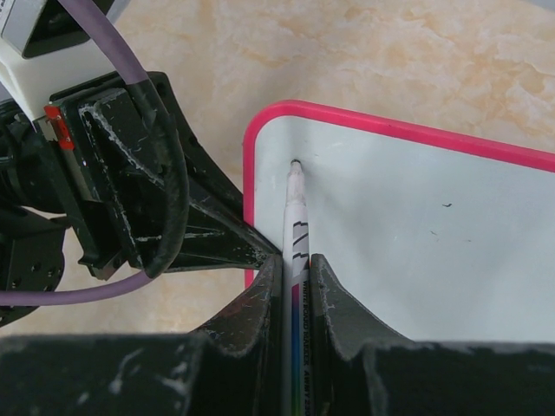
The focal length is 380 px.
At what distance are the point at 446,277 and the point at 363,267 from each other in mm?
42

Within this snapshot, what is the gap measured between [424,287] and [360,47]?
30.1cm

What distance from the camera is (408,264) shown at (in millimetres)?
188

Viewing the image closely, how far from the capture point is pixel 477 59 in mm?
369

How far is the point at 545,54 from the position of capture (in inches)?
13.96

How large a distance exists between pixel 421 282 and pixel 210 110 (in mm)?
316

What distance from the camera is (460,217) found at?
163 mm

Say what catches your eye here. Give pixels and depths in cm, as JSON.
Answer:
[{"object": "marker", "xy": [296, 208], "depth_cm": 15.3}]

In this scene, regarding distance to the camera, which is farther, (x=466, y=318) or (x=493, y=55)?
(x=493, y=55)

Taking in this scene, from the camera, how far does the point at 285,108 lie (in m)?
0.163

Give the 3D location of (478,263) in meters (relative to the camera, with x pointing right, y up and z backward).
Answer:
(0.097, -0.027, -0.173)

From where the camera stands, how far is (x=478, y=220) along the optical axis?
0.160 m

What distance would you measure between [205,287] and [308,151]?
0.254 metres

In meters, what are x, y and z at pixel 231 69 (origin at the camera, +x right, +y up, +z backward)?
(-0.051, 0.157, -0.431)

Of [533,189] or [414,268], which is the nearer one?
[533,189]

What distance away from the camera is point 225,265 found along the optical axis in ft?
0.713

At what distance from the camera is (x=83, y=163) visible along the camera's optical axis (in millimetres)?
180

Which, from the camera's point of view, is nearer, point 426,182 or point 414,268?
point 426,182
